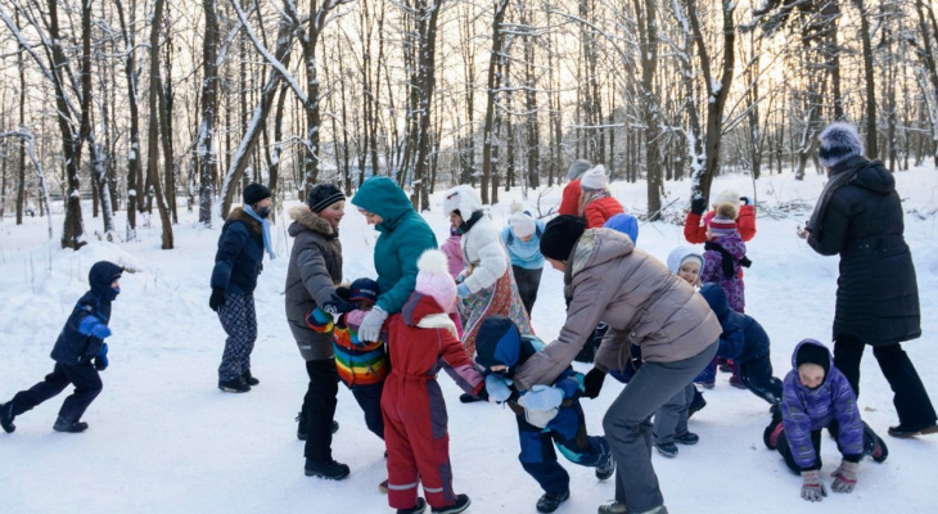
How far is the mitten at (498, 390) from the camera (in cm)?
280.5
